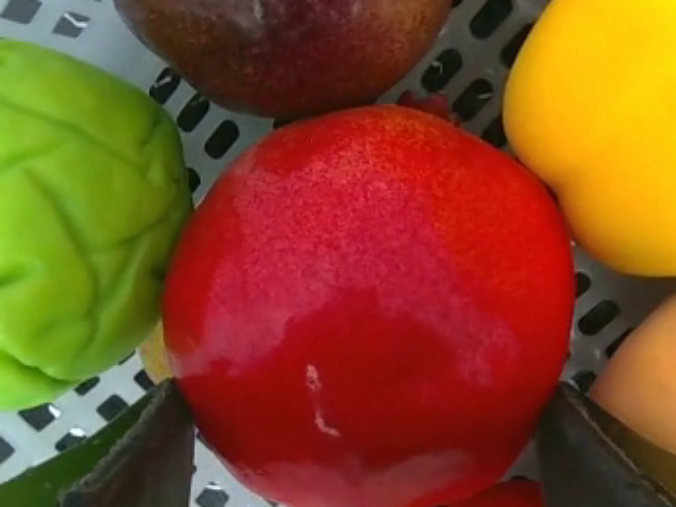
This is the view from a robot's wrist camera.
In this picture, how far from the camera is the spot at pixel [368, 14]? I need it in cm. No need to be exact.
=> 14
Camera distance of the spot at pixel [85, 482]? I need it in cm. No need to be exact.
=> 9
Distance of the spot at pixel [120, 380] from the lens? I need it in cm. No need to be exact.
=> 19
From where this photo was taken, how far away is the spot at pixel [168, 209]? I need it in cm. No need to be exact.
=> 15
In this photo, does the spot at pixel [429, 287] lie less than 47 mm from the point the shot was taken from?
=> No.
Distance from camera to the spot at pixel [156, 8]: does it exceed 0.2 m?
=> No.
